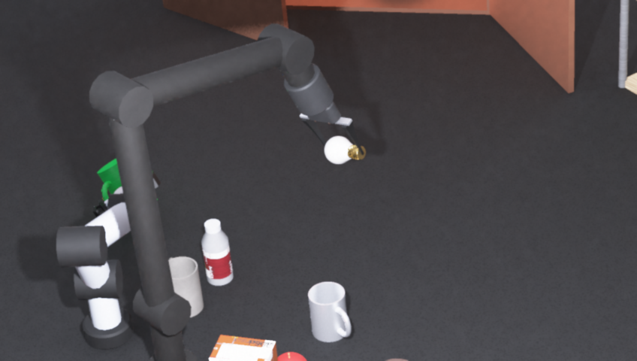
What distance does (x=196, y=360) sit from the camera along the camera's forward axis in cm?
301.2

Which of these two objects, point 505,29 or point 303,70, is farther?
point 505,29

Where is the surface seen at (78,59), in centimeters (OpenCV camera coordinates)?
(-57.8, -29.2, 399.7)

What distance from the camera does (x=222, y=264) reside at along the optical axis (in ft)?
10.535

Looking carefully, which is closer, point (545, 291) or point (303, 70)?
point (303, 70)

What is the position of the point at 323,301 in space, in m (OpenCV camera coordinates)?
(0.009, 0.226, 3.099)

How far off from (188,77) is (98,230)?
0.351 meters

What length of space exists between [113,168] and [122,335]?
1.313 ft

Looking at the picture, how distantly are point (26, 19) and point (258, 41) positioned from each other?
1.436m

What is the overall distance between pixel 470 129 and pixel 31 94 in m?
1.041

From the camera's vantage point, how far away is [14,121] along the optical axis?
3.790 m

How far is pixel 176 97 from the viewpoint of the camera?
2.741 metres

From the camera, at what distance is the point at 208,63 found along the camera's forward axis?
109.85 inches

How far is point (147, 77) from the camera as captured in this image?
2.698m

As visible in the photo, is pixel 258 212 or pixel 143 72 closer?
pixel 258 212

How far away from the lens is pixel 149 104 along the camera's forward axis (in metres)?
2.670

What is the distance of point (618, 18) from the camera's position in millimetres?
3945
